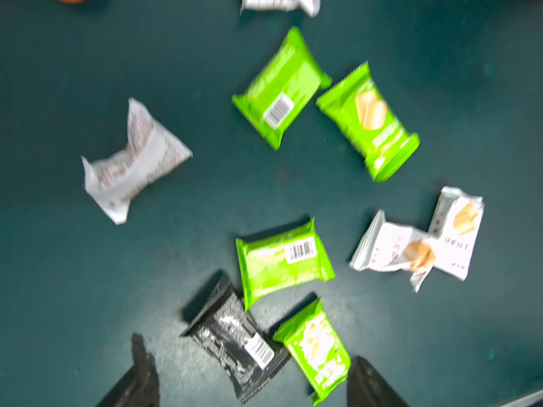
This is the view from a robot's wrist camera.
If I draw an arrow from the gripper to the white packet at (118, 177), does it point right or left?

left

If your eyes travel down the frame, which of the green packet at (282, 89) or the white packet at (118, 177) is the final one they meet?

the white packet

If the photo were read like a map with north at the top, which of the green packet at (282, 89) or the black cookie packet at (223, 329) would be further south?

the black cookie packet

